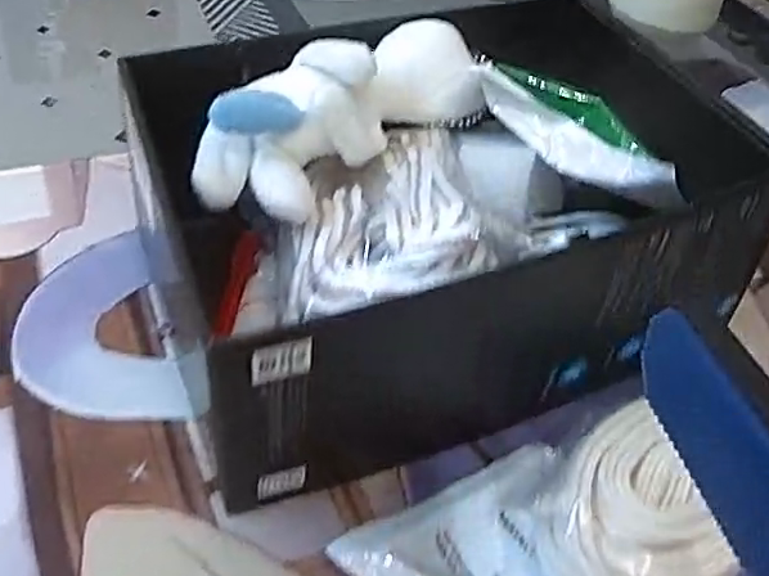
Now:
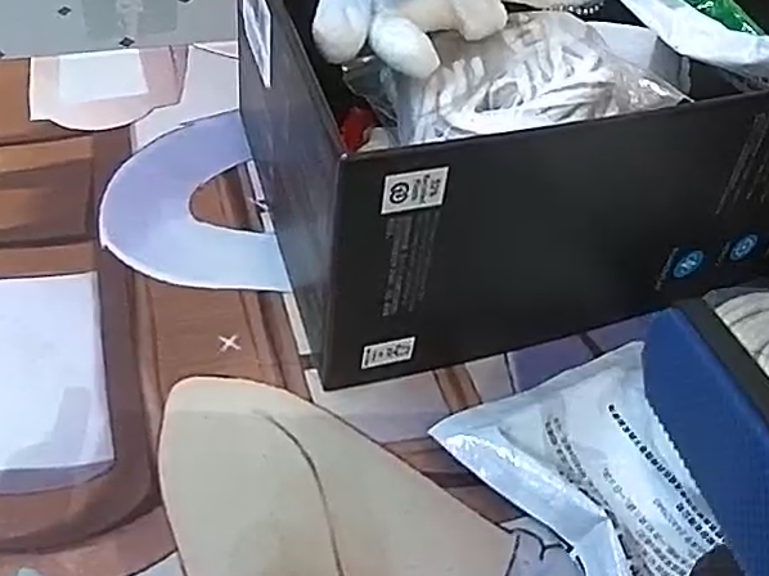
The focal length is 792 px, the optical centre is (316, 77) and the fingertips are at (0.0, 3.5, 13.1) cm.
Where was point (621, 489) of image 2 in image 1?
out of view
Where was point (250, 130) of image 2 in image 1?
[149, 252]
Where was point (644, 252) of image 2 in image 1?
[528, 367]
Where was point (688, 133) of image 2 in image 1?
[557, 270]
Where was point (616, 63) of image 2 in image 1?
[479, 214]
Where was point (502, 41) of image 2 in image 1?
[381, 167]
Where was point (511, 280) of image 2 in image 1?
[391, 413]
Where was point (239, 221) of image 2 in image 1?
[142, 348]
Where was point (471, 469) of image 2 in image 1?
out of view
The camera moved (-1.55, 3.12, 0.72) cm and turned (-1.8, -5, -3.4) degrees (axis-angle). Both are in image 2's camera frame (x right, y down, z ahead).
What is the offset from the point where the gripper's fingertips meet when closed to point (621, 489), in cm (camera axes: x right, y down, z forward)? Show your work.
In image 1: out of view, so can't triangulate
Depth by eye ≈ 15.1 cm
Right of the camera ≈ 6.9 cm
Down from the camera ≈ 9.3 cm
Offset = (right, down, depth) - fingertips = (6.9, 9.3, 15.1) - (0.0, 3.5, 13.1) = (6.9, 5.8, 2.0) cm
Would closing now pinch that exact spot? no
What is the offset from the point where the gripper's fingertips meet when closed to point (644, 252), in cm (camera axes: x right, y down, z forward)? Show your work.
In image 1: (528, 367)
Lens distortion: too large to triangulate
Depth by eye ≈ 18.3 cm
Right of the camera ≈ 8.2 cm
Down from the camera ≈ 4.4 cm
Offset = (right, down, depth) - fingertips = (8.2, 4.4, 18.3) - (0.0, 3.5, 13.1) = (8.2, 0.9, 5.2) cm
Would closing now pinch that exact spot? no
